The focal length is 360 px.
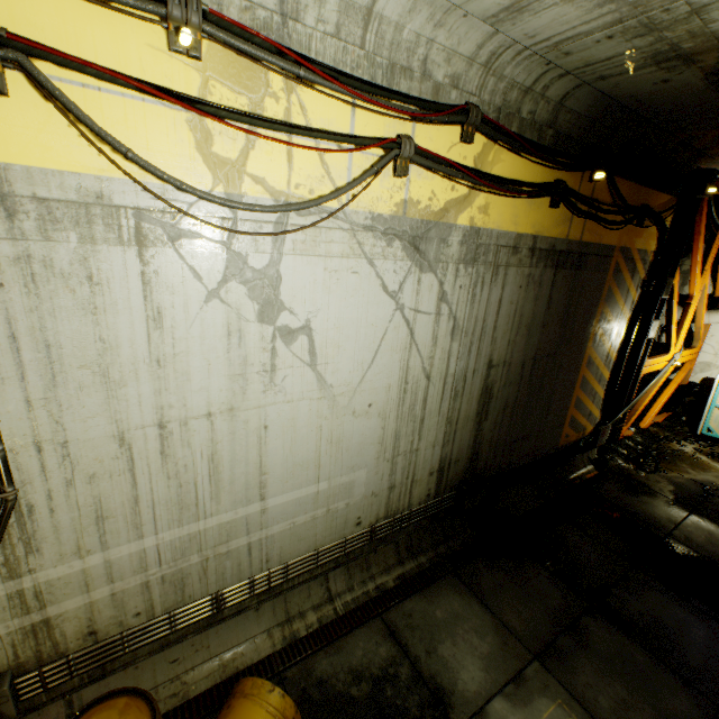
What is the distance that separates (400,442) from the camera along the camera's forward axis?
5.28m

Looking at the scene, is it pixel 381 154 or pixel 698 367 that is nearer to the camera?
pixel 381 154

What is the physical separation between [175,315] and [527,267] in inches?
198

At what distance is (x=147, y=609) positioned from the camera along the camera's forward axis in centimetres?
390

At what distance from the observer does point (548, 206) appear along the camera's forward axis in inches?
214

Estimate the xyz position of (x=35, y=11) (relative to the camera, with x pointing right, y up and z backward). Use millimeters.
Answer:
(-2002, 2148, -2221)

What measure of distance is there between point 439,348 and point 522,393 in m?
2.62

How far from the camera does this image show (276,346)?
3768mm

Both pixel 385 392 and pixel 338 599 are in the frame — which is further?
pixel 338 599

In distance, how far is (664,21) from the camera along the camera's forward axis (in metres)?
3.23

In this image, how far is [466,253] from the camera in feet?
15.9

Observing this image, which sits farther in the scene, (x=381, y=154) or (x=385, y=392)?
(x=385, y=392)

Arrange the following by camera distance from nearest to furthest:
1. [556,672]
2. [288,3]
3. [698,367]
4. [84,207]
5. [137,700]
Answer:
[84,207]
[288,3]
[137,700]
[556,672]
[698,367]

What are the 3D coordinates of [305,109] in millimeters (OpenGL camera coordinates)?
(-487, 2235, -3215)

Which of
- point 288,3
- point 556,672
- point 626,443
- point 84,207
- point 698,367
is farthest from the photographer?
point 698,367

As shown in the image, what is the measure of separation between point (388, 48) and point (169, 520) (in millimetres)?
5150

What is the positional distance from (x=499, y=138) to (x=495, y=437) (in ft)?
15.8

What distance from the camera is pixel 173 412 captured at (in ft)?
11.2

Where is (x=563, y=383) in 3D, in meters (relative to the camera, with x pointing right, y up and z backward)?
(4.23, -0.50, -7.46)

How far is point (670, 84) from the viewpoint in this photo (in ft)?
14.3

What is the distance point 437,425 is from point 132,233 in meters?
4.59

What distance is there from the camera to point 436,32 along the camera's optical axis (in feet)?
11.4

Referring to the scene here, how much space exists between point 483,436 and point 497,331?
196 cm
